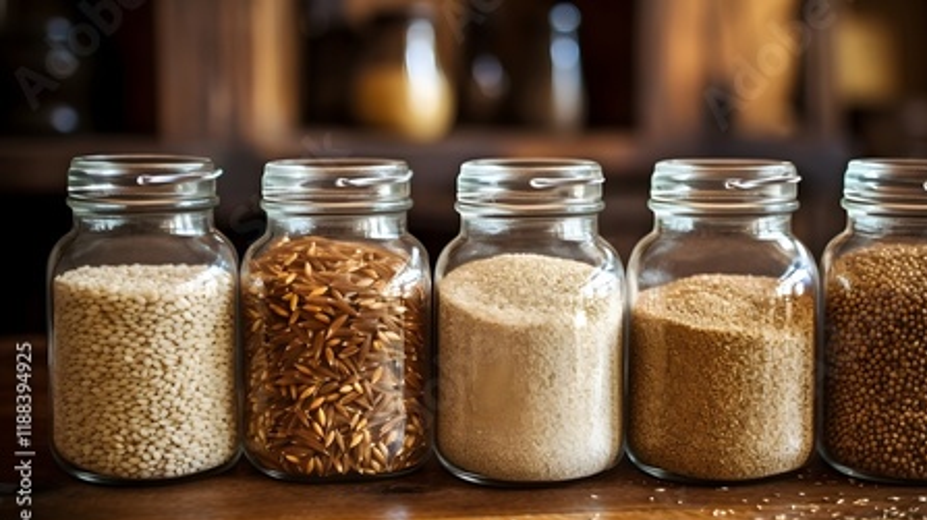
I want to know how far the glass jar at 144,322 is from the camera.
Approximately 74.9 centimetres
distance the jar with fine tan grain at 722,326 and the glass jar at 144,322
Approximately 22.9 centimetres
Tell me the distance between the camera and the spot at pixel 117,220.
Approximately 77.5 centimetres
How far does the camera sit from the jar with fine tan grain at 722,326?
Approximately 75.9 centimetres
Give the depth of the spot at pixel 670,355 relative to the camera.
Approximately 76.3 centimetres
From the camera, how far is the spot at pixel 527,197?
Approximately 77.0 centimetres
Range to the spot at pixel 490,262?
Approximately 77.4 centimetres
